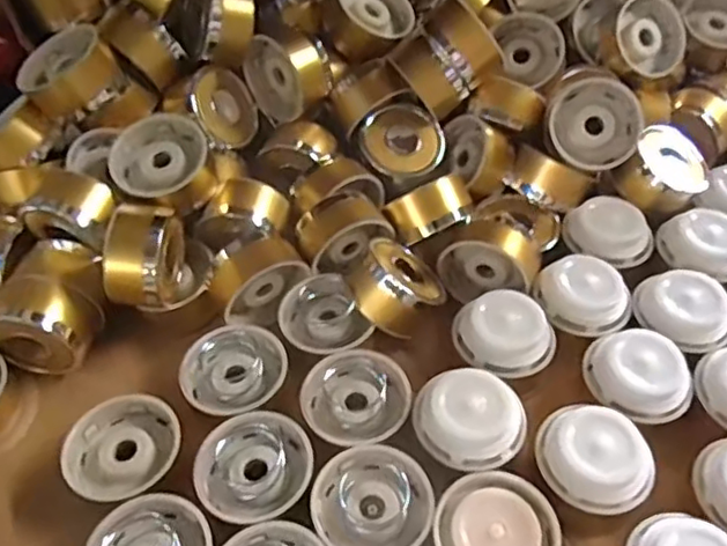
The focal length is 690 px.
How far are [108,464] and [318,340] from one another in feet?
0.49

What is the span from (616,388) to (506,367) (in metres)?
0.07

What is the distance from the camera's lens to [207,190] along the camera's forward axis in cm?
49.3

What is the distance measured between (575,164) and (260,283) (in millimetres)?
249

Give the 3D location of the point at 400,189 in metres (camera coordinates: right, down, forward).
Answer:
(0.030, -0.068, 0.557)

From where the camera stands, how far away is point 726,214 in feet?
1.64

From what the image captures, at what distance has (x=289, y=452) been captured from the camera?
0.42 m

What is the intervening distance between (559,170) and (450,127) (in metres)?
0.10

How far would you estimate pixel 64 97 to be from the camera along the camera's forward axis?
19.16 inches

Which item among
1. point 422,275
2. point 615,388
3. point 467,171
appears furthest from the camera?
point 467,171

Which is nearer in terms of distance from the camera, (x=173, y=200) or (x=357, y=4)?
(x=173, y=200)

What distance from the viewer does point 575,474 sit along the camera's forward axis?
38.1 cm

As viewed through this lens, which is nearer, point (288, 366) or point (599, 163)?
point (288, 366)

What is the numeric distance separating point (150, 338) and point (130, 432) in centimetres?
9.4

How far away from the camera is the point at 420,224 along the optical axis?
50.7 cm

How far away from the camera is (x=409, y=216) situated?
50.6 centimetres

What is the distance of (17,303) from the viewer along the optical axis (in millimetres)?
443

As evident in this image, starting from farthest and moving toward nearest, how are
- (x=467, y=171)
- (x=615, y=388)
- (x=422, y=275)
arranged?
(x=467, y=171) > (x=422, y=275) > (x=615, y=388)

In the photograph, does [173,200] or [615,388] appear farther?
[173,200]

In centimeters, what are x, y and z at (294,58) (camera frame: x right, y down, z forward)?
(-5.1, -15.7, 50.7)

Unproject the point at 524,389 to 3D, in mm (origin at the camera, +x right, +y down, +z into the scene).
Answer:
(103, 74, 439)

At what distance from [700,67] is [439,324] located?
1.144 ft

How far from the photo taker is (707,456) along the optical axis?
0.40 metres
